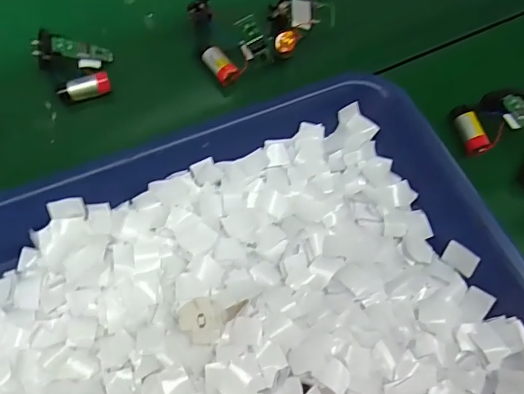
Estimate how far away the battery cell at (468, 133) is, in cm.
34.0
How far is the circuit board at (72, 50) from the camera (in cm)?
35.1
